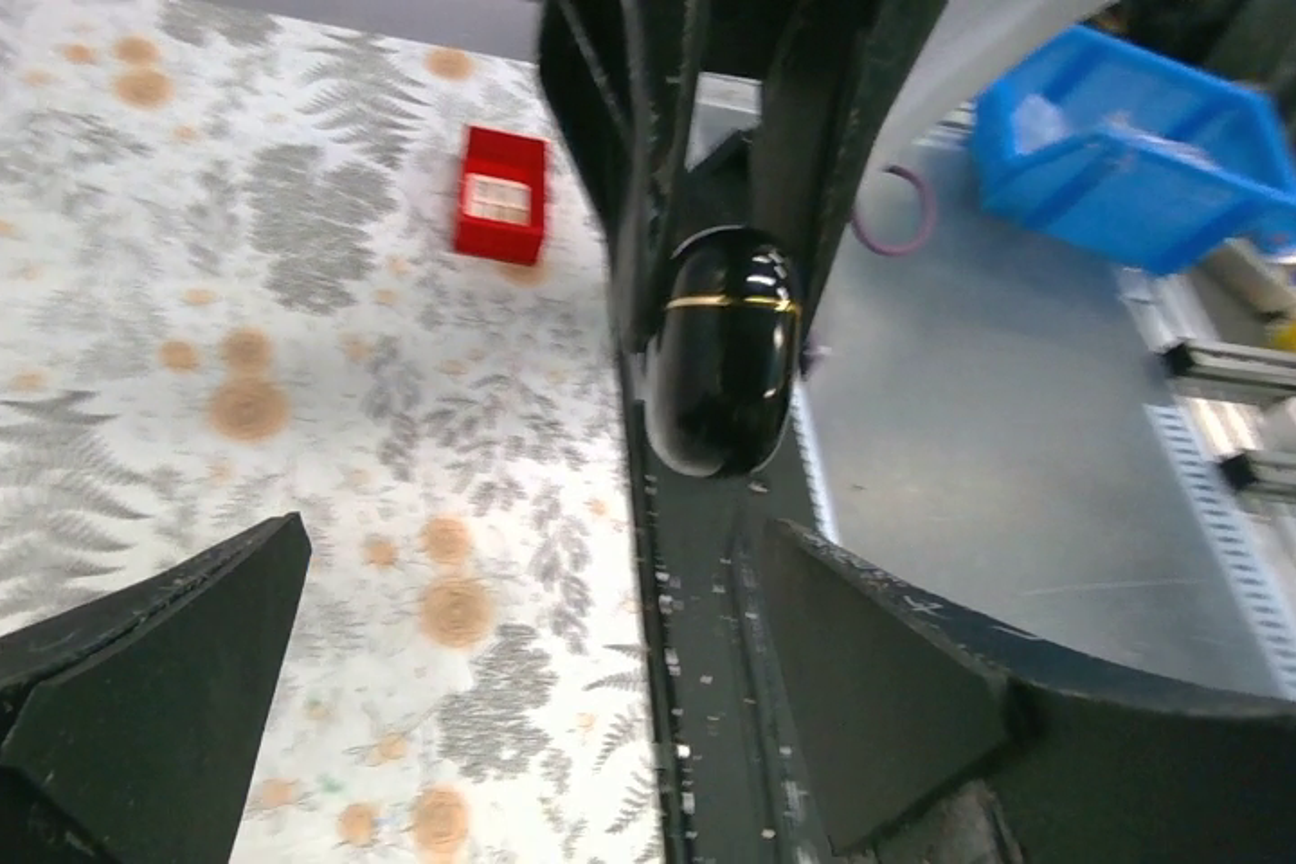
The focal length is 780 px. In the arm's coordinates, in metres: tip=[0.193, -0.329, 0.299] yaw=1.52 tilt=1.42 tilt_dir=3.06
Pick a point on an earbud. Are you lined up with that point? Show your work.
Earbud: pixel (724, 350)
Spot straight below the gripper: (405, 765)
Offset right in the image: about 0.021 m
Offset up in the image: about 0.015 m
Image right, in the arm's axes = (cos(yaw), sin(yaw)) = (cos(1.52), sin(1.52)) = (0.051, 0.999)
Image up, in the arm's axes = (-sin(yaw), cos(yaw)) = (-0.999, 0.051)
Move = offset right * image right + offset up * image up = 0.021 * (0.051, 0.999) + 0.015 * (-0.999, 0.051) = (-0.014, 0.022) m
New position = tip + move = (0.193, -0.329) + (-0.014, 0.022) = (0.179, -0.307) m
Distance to move = sqrt((-0.014)^2 + 0.022^2) = 0.026 m
Lined up (within 0.02 m)? 0.026 >= 0.02, so no
